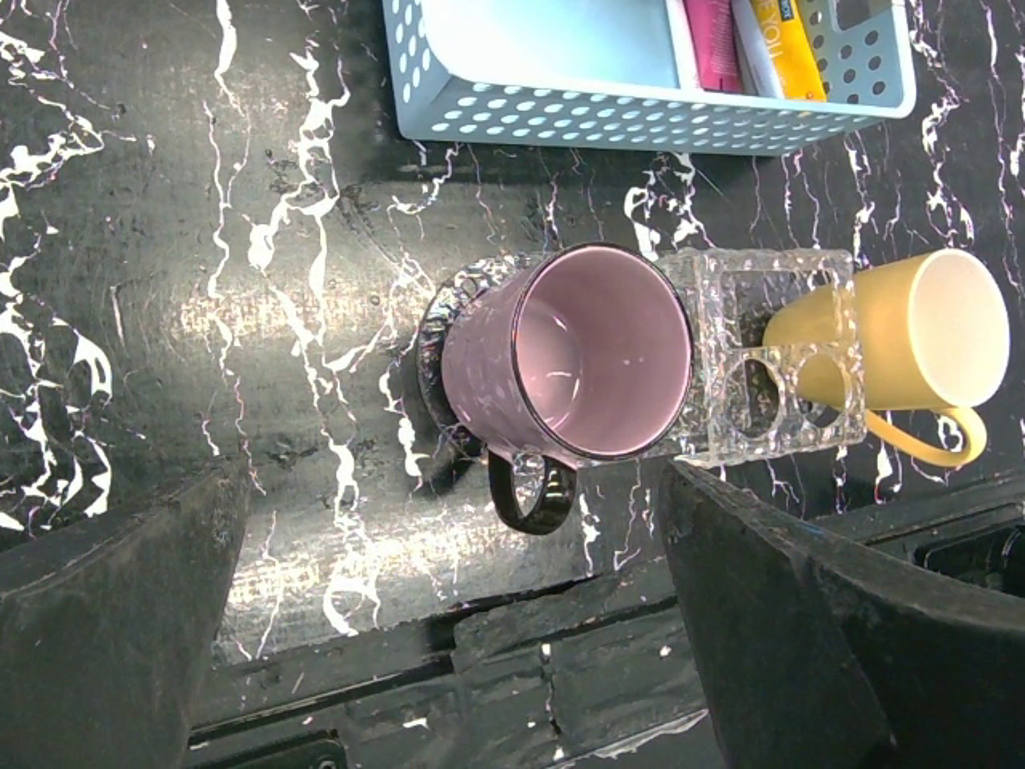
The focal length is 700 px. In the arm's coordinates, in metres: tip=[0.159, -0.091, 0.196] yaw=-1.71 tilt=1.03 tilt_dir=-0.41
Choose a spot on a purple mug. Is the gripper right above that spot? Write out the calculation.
Purple mug: at (566, 359)
Spot straight below the gripper: (293, 464)
Offset right in the picture ≈ 0.141 m
Offset up in the picture ≈ 0.055 m
Picture right, in the arm's axes = (cos(yaw), sin(yaw)) = (cos(-1.71), sin(-1.71)) = (-0.139, -0.990)
Picture up, in the arm's axes = (-sin(yaw), cos(yaw)) = (0.990, -0.139)
Move = offset right · picture right + offset up · picture up = 0.141 · (-0.139, -0.990) + 0.055 · (0.990, -0.139) = (0.035, -0.147) m
Goal = tip + move = (0.159, -0.091) + (0.035, -0.147) = (0.194, -0.238) m
Distance to move = √(0.035² + (-0.147)²) = 0.151 m
Lined up (within 0.02 m)? 0.151 ≥ 0.02, so no
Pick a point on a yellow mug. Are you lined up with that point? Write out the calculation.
Yellow mug: at (929, 297)
Spot straight below the gripper: (293, 464)
Offset right in the picture ≈ 0.295 m
Offset up in the picture ≈ 0.084 m
Picture right, in the arm's axes = (cos(yaw), sin(yaw)) = (cos(-1.71), sin(-1.71)) = (-0.139, -0.990)
Picture up, in the arm's axes = (-sin(yaw), cos(yaw)) = (0.990, -0.139)
Move = offset right · picture right + offset up · picture up = 0.295 · (-0.139, -0.990) + 0.084 · (0.990, -0.139) = (0.042, -0.304) m
Goal = tip + move = (0.159, -0.091) + (0.042, -0.304) = (0.201, -0.395) m
Distance to move = √(0.042² + (-0.304)²) = 0.307 m
Lined up (within 0.02 m)? 0.307 ≥ 0.02, so no
